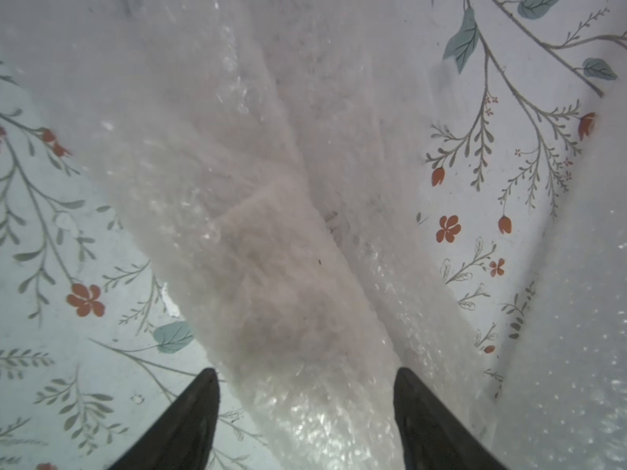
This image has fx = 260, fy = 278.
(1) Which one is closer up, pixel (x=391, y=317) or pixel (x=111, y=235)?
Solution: That's pixel (x=111, y=235).
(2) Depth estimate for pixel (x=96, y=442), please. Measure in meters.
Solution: Pixel (x=96, y=442) sits about 0.151 m away.
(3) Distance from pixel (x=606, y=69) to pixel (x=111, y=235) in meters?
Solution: 0.291 m
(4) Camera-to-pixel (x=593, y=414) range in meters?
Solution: I'd estimate 0.129 m.
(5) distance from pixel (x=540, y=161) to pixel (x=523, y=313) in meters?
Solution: Roughly 0.093 m in a straight line.
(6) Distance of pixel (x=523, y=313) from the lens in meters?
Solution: It's roughly 0.180 m from the lens.
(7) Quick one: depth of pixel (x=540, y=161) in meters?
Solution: It's about 0.162 m away.
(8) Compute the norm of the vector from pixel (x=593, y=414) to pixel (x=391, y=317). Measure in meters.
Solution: I'd say 0.099 m.
